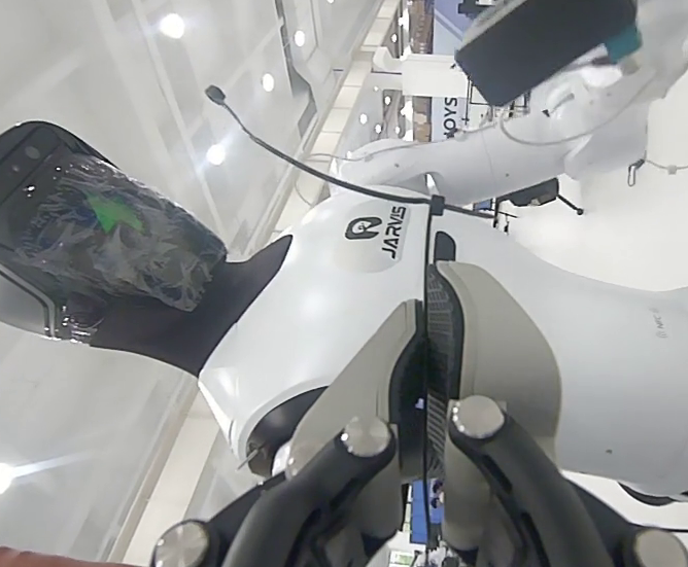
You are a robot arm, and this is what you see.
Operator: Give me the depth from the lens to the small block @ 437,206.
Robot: 45.7 centimeters from the camera.
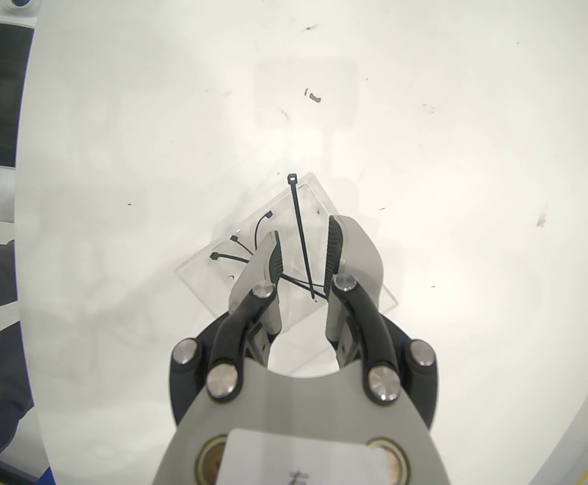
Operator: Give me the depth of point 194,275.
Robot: 14.3 centimeters from the camera.
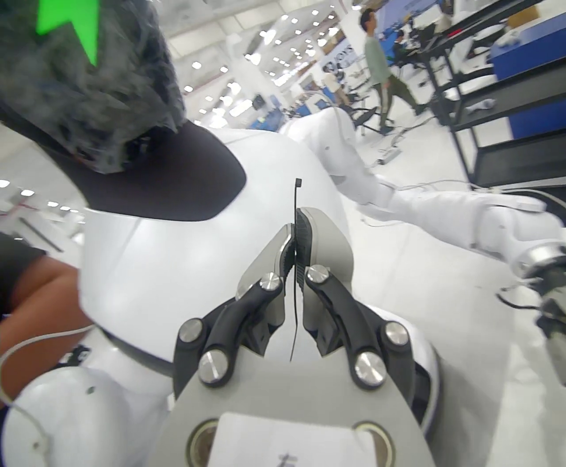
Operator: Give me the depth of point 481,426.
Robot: 70.3 centimeters from the camera.
